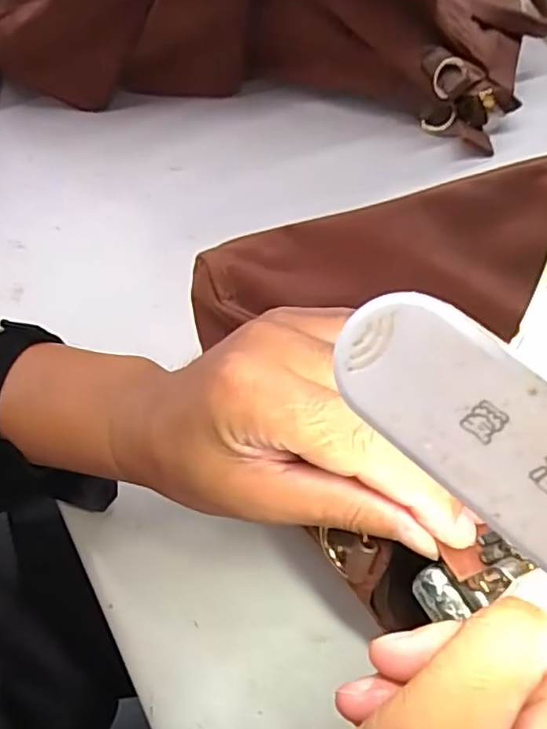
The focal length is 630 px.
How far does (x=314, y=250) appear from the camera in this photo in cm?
33.3

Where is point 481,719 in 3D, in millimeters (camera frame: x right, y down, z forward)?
(50, 88, 152)

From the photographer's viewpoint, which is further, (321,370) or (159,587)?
(159,587)

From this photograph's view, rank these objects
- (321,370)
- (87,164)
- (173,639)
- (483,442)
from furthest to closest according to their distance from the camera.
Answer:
(87,164) → (173,639) → (321,370) → (483,442)

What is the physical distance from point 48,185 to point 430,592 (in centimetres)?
43.7

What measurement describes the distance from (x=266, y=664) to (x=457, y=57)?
48.7 cm

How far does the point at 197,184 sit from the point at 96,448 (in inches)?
12.70

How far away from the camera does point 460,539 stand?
8.26 inches

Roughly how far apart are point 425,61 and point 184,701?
20.04 inches

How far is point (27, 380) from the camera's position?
279mm

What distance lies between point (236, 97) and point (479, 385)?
0.553m

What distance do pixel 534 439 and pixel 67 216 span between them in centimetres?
45.7

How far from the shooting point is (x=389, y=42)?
553mm

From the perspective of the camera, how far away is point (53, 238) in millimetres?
480

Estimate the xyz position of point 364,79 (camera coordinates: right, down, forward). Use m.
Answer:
(0.069, -0.228, 0.568)

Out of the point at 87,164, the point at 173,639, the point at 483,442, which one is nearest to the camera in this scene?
the point at 483,442

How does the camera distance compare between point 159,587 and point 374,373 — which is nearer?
point 374,373

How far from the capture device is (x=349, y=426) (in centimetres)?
19.8

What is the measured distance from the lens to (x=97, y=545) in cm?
34.4

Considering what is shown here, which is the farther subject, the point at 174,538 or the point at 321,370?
the point at 174,538

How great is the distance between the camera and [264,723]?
0.295 m

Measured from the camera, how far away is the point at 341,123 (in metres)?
0.576

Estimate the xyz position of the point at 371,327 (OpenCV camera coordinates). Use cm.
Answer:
(1.6, -0.5, 11.3)
